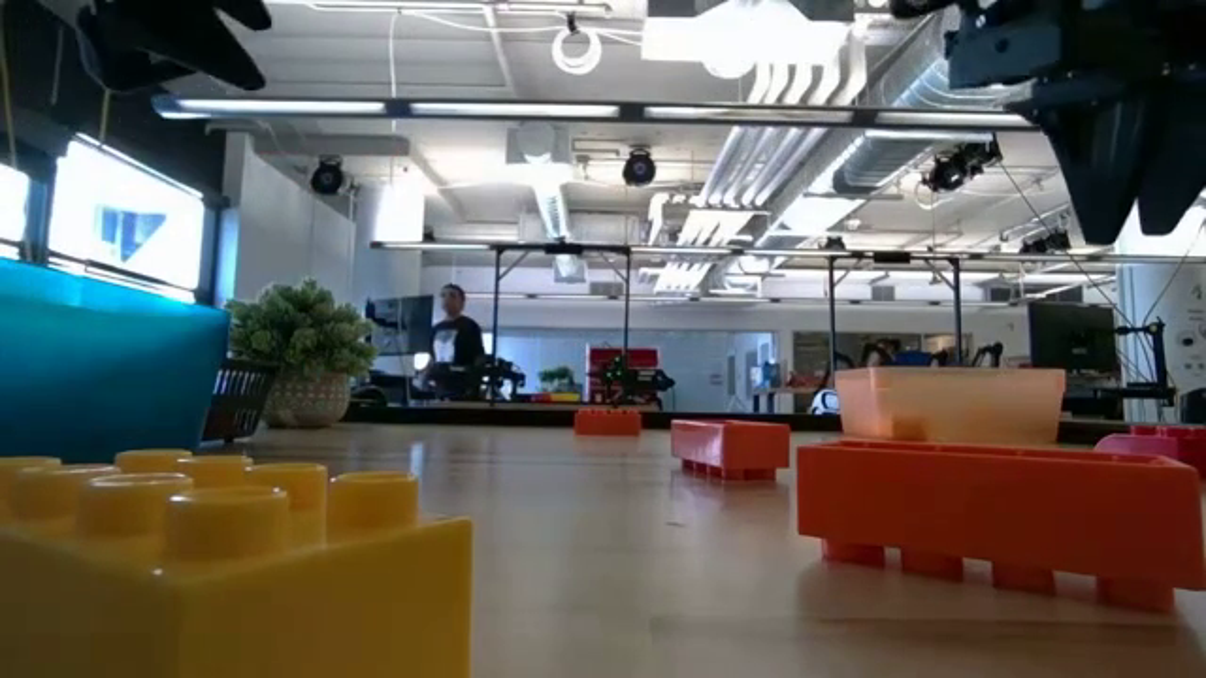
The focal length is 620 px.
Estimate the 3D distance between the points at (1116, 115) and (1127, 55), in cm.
4.3
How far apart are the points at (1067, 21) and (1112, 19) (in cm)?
1.7
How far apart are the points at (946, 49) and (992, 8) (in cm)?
3.5
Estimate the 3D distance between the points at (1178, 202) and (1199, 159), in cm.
2.0
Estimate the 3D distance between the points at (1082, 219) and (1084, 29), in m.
0.106
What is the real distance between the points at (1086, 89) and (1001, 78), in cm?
4.0
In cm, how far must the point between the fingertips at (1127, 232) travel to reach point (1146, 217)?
1.9
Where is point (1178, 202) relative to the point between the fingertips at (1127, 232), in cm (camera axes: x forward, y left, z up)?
-0.6, -1.9, 1.3
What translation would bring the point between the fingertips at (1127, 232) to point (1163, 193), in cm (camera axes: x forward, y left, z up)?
-0.1, -1.7, 1.9
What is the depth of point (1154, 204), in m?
0.306
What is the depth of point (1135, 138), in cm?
26.2
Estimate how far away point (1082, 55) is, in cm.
22.9
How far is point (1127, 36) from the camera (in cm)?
23.3
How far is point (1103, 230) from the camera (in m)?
0.291
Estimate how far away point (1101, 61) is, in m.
0.230
